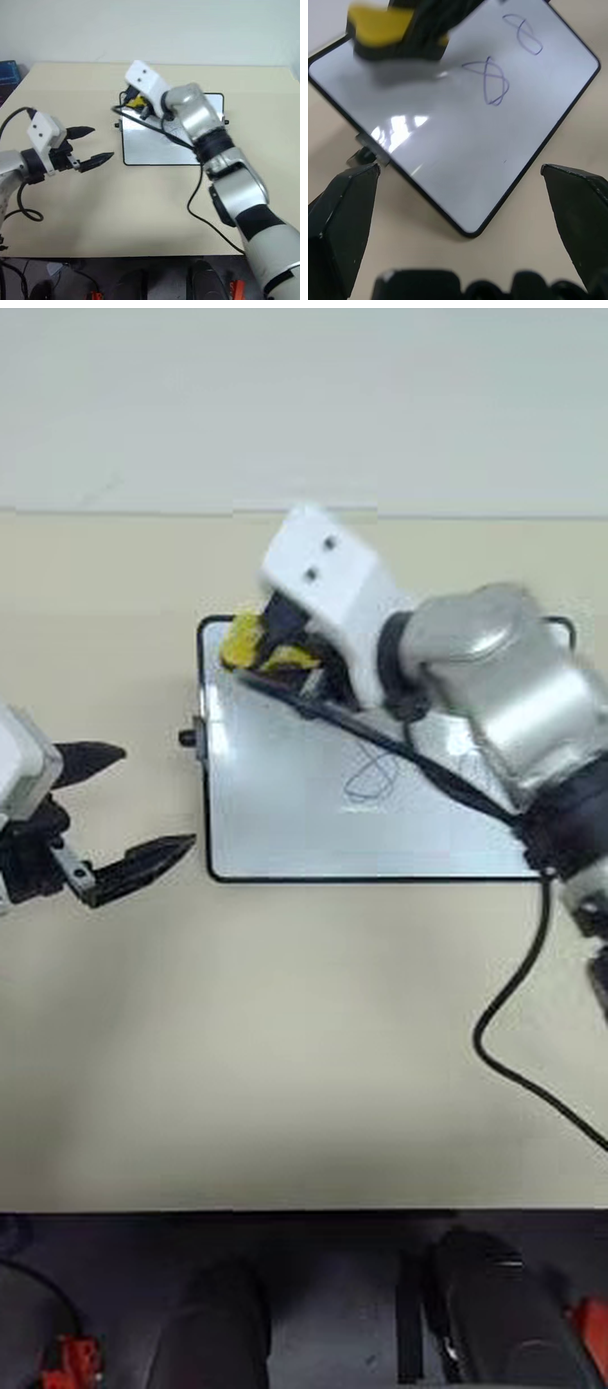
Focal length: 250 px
How far away from the viewer does the surface at 507,127 sit? Reply in plain English.
Estimated at 0.234 m.
Between the surface at 432,32 and the surface at 429,176, which is further from where the shot was taken? Reply in plain English.
That would be the surface at 429,176.
What's the camera's distance to the small knob at 367,153? Reply in plain English.
Roughly 0.176 m from the viewpoint.
If you measured from the camera, would the surface at 484,64 or the surface at 414,137 be closer? Reply in plain English.
Going with the surface at 414,137.
distance from camera to the surface at 579,227? Reply in plain English.
About 0.081 m.
Find the real distance, not the image one, between the surface at 484,64 and the small knob at 367,153. Reply in plain English.
About 0.142 m.
what depth is the surface at 406,142 at
Reply in plain English.
Maybe 0.193 m.
